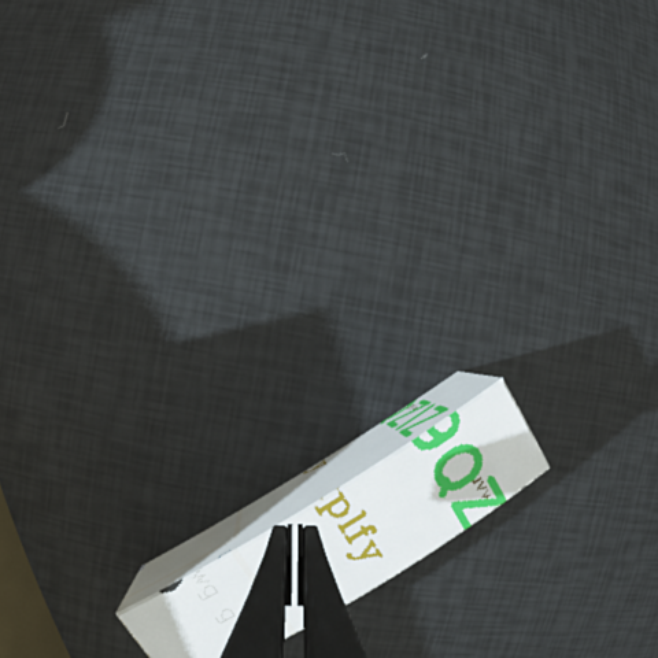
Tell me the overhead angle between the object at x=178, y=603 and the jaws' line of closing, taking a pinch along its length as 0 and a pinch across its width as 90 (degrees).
~32°

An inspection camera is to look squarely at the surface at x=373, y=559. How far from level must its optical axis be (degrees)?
~90°

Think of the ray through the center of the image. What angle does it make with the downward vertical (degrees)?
~7°

